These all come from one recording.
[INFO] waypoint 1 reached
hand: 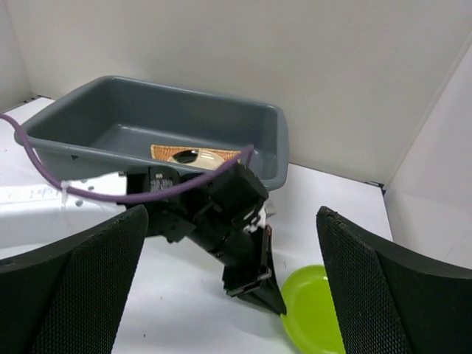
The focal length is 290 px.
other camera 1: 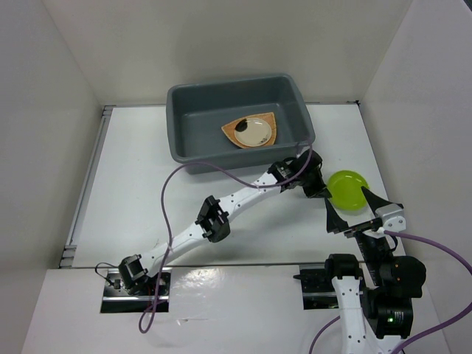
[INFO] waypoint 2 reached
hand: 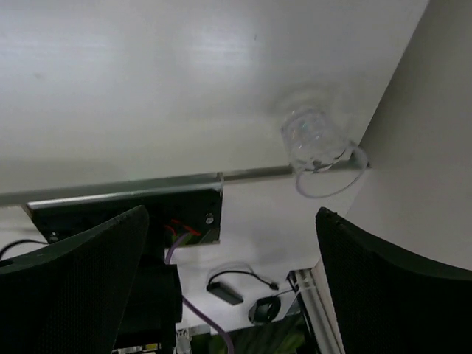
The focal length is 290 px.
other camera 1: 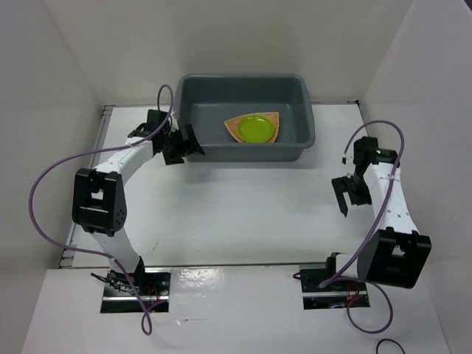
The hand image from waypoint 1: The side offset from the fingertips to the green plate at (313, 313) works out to 0.12 meters right.
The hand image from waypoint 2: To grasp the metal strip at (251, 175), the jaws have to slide right.
